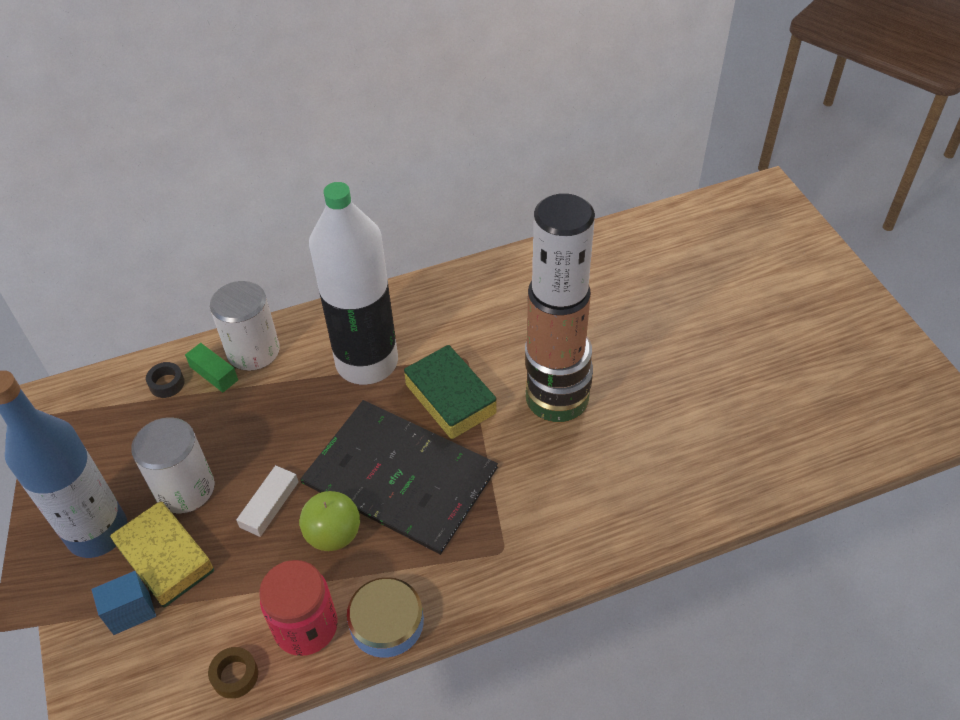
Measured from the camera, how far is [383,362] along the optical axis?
133.6cm

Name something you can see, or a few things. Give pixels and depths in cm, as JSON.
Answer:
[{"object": "block", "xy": [267, 501], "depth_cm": 122.1}, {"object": "sponge", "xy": [450, 391], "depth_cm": 130.3}]

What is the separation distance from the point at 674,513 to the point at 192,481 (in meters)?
0.588

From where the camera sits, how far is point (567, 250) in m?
1.073

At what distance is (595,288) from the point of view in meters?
1.458

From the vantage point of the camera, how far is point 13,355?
2445 millimetres

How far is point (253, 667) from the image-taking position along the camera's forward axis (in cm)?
109.2

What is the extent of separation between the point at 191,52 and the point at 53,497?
623mm

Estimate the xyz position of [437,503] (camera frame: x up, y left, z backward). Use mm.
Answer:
(-177, 53, -1227)

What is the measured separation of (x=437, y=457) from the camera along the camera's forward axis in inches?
49.95

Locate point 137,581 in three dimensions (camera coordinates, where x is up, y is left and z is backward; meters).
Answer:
(-0.250, 0.387, -1.121)

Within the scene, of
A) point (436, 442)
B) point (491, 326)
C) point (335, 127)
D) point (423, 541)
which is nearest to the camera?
point (423, 541)

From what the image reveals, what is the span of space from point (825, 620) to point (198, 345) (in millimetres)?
1344

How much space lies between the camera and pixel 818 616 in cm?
197.7

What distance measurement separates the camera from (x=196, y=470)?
119.4cm

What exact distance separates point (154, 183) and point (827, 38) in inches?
67.38

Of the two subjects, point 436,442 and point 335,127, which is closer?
point 436,442

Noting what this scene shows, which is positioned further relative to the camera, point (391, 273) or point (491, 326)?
point (391, 273)
